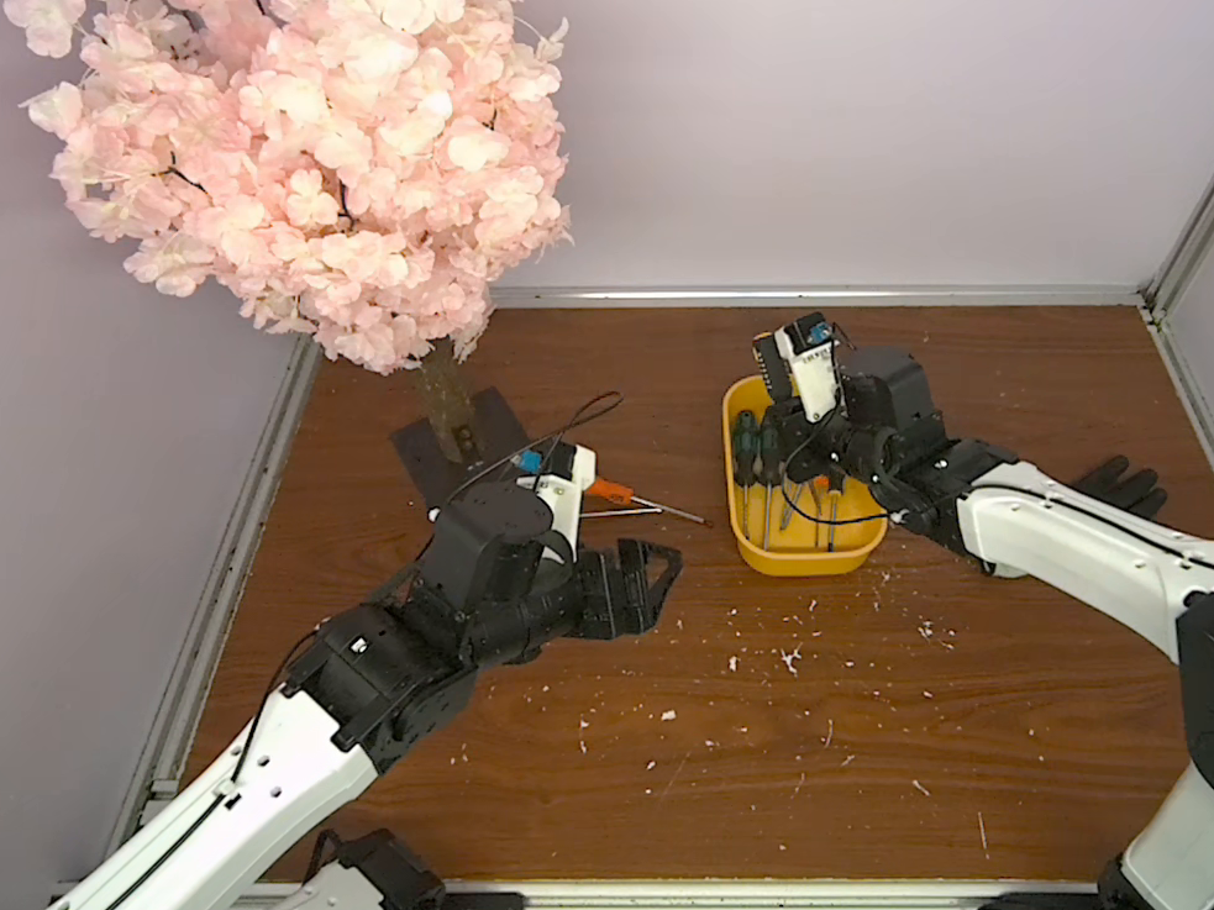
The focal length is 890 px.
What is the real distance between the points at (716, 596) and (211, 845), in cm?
57.8
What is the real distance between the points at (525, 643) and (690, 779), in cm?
32.8
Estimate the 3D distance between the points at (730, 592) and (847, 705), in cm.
16.6
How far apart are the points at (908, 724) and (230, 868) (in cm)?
61.9
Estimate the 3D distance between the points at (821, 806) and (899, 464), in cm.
35.5
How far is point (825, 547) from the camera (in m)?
0.984
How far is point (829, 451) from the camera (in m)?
0.777
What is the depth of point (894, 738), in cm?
86.3
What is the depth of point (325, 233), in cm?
60.4
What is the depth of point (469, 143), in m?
0.609
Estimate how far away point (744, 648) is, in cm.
91.7
